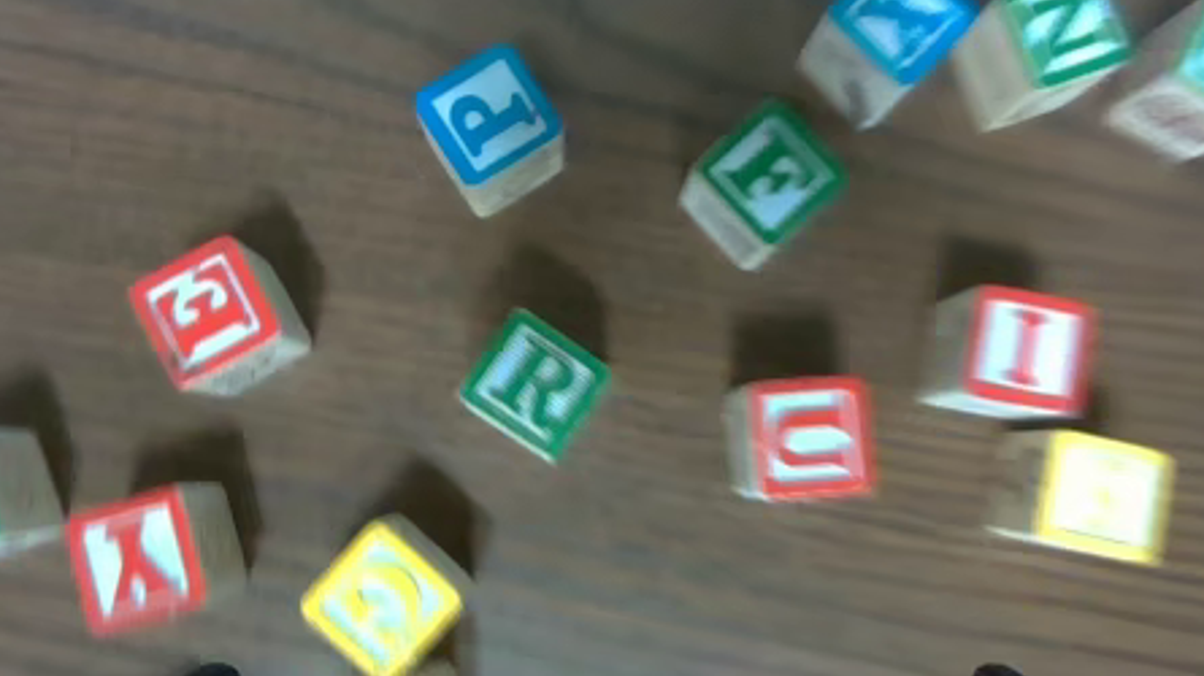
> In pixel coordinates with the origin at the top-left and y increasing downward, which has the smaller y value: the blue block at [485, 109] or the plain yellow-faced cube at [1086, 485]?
the blue block
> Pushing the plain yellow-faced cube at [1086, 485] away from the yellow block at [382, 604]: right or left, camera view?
right
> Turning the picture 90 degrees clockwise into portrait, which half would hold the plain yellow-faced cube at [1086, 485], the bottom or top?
bottom
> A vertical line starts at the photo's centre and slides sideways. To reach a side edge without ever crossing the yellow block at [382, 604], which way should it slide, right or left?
right
